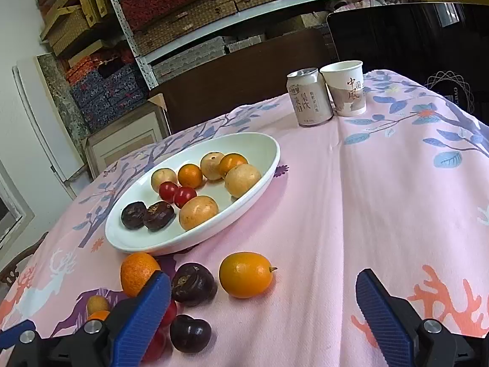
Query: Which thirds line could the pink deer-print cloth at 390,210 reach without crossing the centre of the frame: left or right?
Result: Right
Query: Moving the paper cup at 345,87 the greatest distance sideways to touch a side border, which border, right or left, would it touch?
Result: Left
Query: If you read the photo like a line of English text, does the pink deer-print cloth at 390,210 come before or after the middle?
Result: After
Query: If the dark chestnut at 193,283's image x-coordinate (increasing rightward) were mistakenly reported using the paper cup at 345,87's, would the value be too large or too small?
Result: Too large
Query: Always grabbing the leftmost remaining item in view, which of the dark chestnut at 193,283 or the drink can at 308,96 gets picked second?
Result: The drink can
